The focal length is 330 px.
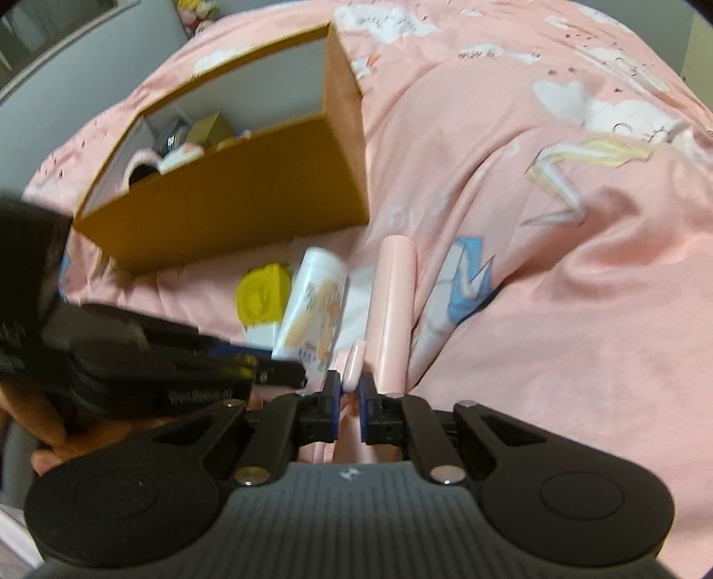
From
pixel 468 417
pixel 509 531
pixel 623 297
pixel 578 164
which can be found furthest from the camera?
pixel 578 164

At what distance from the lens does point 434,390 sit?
0.479 feet

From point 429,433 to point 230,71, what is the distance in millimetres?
438

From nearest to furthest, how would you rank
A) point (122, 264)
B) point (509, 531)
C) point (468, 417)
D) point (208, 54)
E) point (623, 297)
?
point (509, 531) < point (468, 417) < point (623, 297) < point (122, 264) < point (208, 54)

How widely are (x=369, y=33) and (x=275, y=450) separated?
30.05 inches

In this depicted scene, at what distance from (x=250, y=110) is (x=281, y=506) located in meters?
0.46

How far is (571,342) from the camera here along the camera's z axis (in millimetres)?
106

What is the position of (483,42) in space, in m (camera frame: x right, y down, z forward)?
(0.266, -0.518, 0.482)

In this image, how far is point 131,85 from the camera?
1.27 m

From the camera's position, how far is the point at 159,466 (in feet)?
0.17

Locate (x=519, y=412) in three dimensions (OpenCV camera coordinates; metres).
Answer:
(0.058, 0.039, 0.100)

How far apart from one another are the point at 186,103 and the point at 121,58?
66.37 inches

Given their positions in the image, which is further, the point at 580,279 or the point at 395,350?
the point at 395,350

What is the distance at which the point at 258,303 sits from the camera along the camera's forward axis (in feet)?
0.90

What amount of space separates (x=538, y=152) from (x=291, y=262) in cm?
21.6

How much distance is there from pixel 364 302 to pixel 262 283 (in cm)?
9.1

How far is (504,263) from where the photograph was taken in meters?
0.15

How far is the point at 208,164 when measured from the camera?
0.21 meters

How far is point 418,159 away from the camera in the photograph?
27.6 centimetres

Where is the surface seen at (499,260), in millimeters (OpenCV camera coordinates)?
(74, -20, 155)

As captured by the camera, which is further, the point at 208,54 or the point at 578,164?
the point at 208,54

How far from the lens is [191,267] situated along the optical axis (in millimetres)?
328

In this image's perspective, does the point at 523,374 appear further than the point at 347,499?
Yes
